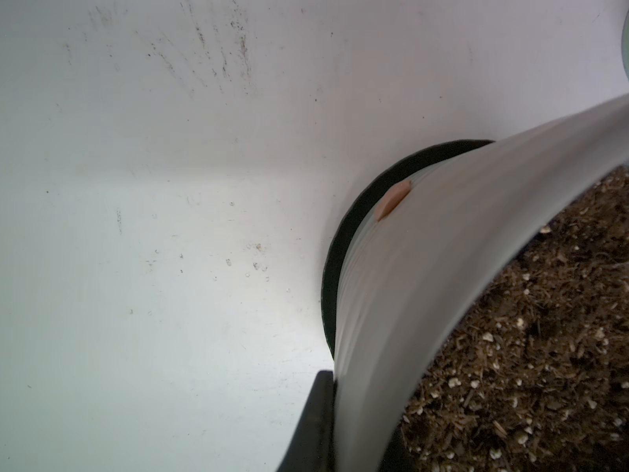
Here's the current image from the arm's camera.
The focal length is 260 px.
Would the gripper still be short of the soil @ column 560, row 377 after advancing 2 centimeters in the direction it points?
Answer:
yes
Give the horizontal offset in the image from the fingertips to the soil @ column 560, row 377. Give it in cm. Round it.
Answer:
12 centimeters to the right
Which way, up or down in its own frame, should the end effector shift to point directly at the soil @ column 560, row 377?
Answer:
down
